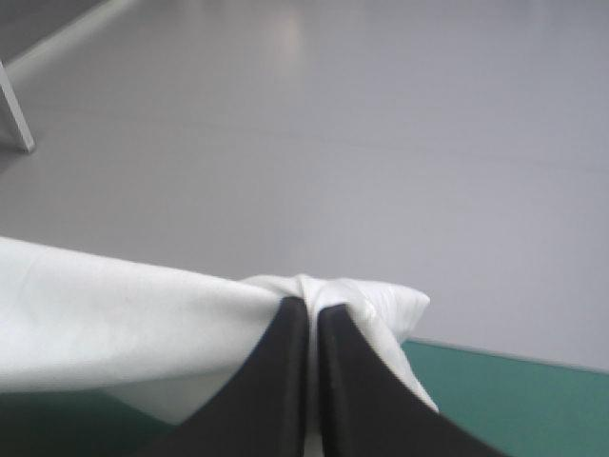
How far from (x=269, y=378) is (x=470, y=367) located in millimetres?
531

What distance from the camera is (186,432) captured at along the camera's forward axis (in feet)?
0.213

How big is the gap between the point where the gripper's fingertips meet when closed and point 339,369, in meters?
0.039

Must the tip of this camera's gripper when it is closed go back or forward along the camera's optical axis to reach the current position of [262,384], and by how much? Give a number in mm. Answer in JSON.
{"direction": "back", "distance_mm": 43}

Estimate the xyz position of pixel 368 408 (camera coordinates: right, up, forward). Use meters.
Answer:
(0.010, -0.031, 0.071)

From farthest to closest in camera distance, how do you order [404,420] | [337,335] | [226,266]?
[226,266] > [337,335] > [404,420]

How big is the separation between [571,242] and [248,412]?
0.756 m

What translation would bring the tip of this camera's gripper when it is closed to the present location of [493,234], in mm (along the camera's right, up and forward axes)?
(285, -10, 591)

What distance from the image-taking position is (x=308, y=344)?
0.105m

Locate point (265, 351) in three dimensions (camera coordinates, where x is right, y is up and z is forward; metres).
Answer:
(-0.007, -0.028, 0.090)

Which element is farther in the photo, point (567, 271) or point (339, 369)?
point (567, 271)

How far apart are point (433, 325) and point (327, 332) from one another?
1.750ft

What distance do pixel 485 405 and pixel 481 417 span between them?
0.015 m

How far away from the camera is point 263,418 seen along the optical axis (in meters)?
0.069

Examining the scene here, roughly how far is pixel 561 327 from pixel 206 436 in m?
0.638

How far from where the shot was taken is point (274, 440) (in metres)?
0.062

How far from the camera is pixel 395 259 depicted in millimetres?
672

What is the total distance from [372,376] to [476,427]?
48.9cm

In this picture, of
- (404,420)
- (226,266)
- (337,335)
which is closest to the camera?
(404,420)

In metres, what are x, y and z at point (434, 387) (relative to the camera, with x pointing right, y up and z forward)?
(0.146, -0.202, 0.528)

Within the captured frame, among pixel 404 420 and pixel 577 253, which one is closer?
pixel 404 420

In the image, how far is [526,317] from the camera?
1.977 ft

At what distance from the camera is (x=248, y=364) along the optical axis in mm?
86

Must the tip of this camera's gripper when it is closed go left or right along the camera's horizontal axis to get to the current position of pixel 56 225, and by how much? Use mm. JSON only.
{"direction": "left", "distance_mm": 374}

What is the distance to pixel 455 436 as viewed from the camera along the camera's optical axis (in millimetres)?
64

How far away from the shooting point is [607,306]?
0.620 meters
